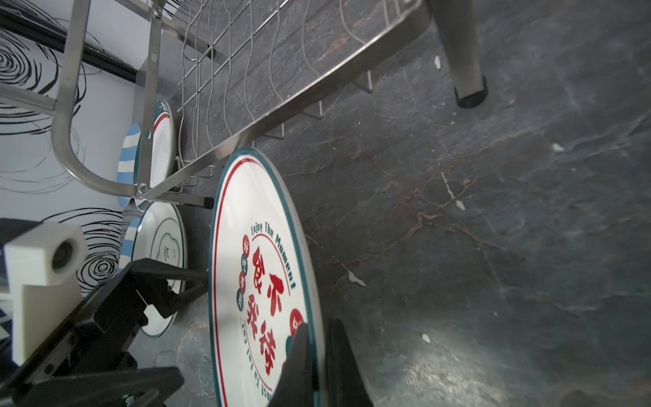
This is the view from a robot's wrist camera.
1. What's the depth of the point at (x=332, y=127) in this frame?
7.8 inches
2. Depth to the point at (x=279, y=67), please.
10.0 inches
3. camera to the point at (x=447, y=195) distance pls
5.4 inches
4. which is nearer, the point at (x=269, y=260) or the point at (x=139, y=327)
the point at (x=269, y=260)
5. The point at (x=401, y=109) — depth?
6.3 inches
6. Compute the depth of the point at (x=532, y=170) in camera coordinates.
4.5 inches
